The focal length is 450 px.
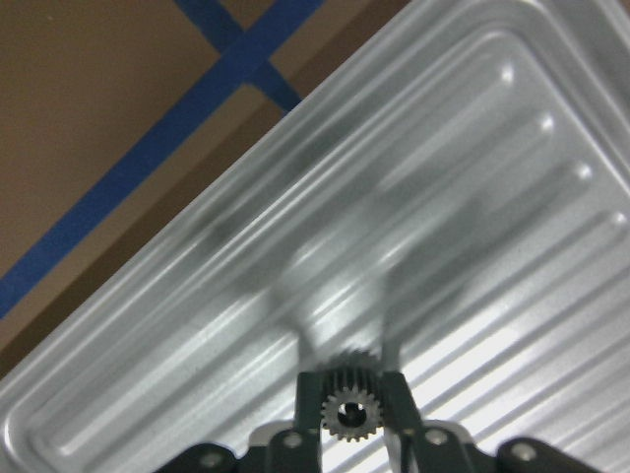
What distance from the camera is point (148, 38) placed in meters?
0.14

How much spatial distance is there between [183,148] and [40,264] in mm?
65

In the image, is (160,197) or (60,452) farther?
(60,452)

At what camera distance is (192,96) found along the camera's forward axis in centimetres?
13.9

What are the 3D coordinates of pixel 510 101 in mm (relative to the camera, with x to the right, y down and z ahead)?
(55, -38, 132)

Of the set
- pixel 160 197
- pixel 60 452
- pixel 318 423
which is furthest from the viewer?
pixel 60 452

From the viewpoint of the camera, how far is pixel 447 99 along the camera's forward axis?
0.13 meters

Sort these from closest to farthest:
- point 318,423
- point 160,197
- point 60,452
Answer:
1. point 318,423
2. point 160,197
3. point 60,452

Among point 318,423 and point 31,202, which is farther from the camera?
point 31,202

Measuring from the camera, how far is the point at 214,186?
0.14 meters

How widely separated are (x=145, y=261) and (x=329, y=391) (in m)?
0.07

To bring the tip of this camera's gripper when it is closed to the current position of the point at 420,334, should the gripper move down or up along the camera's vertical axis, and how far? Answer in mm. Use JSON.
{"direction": "up", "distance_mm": 27}

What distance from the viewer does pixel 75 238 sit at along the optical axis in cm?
15.2

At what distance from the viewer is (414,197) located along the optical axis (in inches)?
5.52

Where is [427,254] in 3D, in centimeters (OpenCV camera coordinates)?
(3.4, 0.7, 14.4)

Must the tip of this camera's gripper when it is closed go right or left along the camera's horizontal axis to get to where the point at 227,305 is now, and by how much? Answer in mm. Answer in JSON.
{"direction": "left", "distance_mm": 42}

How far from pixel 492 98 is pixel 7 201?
158 millimetres

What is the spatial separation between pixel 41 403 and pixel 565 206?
0.625ft

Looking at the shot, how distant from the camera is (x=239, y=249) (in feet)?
0.48

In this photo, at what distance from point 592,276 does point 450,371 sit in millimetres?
54

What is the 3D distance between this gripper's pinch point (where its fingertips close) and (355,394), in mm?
16

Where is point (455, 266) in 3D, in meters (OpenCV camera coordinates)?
(0.043, 0.010, 0.144)

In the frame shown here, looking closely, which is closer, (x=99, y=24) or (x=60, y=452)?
(x=99, y=24)

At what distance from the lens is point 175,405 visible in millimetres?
161

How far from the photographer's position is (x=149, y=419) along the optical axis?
0.533ft

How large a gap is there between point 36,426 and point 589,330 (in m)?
0.20

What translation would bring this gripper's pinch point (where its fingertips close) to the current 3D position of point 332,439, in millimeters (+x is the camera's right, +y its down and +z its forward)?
(-7, 13, 1)
